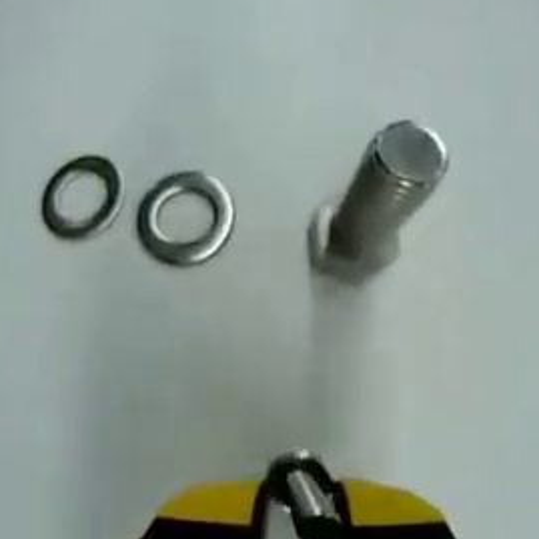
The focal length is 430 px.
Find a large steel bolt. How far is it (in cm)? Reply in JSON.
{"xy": [375, 199], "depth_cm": 9.8}
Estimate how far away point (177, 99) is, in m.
0.157
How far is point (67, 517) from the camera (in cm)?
12.1
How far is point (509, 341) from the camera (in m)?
0.145
